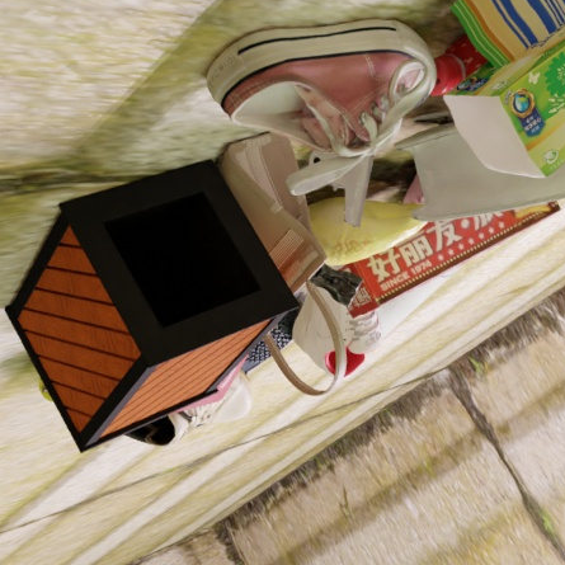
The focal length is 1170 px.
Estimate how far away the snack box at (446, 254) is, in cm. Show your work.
Edges: (350, 312), (558, 204)
Physical size across the line of sight ≈ 25.4 cm
Size in pixels = √((558 - 350)² + (312 - 204)²) = 234 px
Distance = focal length · physical size / size in pixels = 1170 · 25.4 / 234 = 127.0 cm
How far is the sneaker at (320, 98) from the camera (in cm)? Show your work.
Edges: (208, 88), (436, 68)
Physical size across the line of sight ≈ 16.7 cm
Size in pixels = √((436 - 208)² + (88 - 68)²) = 229 px
Distance = focal length · physical size / size in pixels = 1170 · 16.7 / 229 = 85.3 cm
